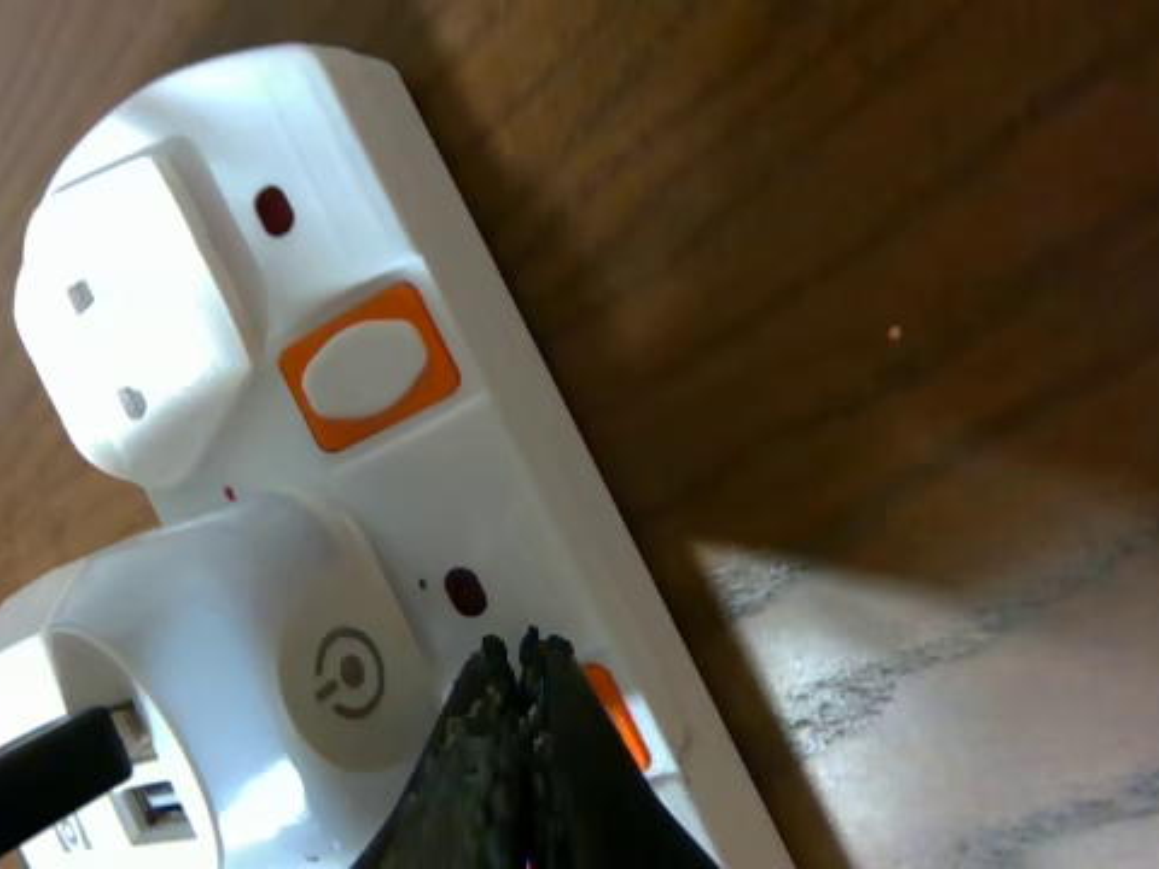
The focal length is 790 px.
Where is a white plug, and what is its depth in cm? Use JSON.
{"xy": [126, 300], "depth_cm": 11.4}
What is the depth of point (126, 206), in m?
0.110
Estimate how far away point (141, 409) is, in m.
0.120
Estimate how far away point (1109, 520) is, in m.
0.086
